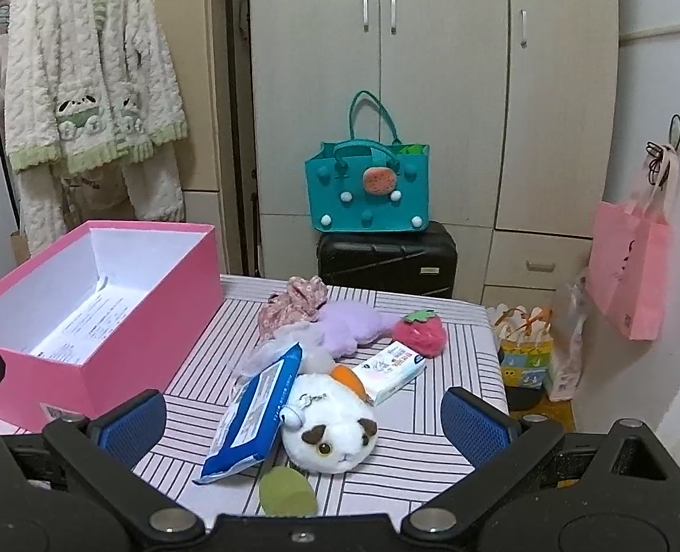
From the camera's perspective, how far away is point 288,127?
117.7 cm

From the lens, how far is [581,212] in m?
1.193

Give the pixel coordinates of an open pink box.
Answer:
(84,351)

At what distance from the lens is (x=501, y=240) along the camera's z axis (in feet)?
4.169

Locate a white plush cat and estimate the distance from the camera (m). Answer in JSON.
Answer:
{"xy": [328, 431], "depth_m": 0.311}

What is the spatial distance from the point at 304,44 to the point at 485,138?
555 millimetres

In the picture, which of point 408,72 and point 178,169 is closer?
point 408,72

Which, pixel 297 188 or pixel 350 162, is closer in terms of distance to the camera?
pixel 350 162

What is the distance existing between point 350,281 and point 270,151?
443 mm

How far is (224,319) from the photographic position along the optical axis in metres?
0.536

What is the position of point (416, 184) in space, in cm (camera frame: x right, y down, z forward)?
(18.8, -22.3, 104.9)

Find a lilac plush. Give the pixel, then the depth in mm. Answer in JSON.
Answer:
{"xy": [349, 328], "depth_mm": 479}

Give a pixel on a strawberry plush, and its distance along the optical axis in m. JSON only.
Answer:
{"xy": [419, 333], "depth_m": 0.472}

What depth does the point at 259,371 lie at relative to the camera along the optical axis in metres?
0.406

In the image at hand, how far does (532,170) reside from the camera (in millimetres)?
1161

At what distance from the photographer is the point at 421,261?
3.545 feet

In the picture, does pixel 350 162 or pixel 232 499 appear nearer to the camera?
pixel 232 499

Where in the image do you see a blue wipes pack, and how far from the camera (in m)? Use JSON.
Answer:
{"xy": [257, 413], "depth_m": 0.326}

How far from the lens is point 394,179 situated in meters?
1.030

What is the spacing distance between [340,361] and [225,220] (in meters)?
1.110

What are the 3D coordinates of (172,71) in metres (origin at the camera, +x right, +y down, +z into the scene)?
(-0.480, -0.612, 1.128)

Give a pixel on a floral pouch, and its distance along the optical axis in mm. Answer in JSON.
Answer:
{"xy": [294, 303], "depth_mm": 495}

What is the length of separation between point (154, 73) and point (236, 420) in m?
1.122
